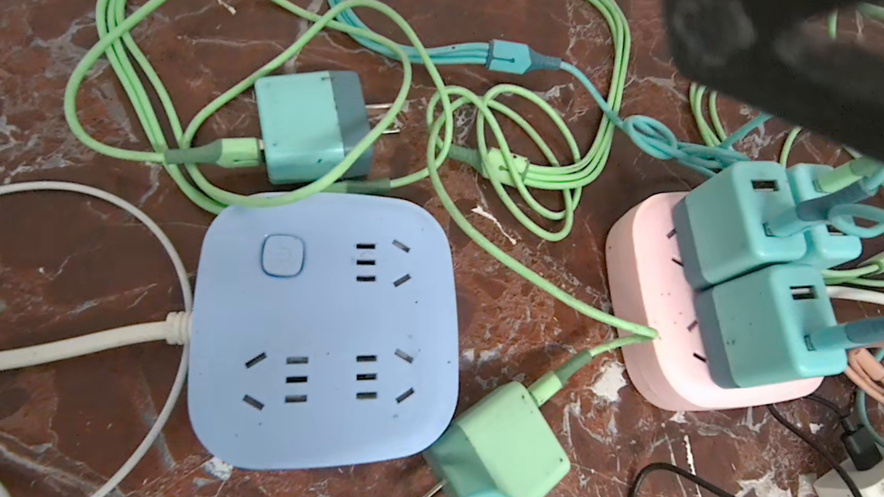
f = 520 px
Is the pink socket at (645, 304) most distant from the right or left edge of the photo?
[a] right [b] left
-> [b]
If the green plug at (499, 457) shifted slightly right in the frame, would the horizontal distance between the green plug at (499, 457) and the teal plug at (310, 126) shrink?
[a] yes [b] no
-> [b]
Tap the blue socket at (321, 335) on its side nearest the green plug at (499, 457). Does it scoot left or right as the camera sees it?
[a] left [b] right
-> [a]
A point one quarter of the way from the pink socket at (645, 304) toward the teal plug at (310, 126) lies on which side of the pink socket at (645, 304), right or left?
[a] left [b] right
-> [a]
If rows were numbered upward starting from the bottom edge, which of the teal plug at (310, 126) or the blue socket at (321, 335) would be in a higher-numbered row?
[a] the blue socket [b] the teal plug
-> [b]
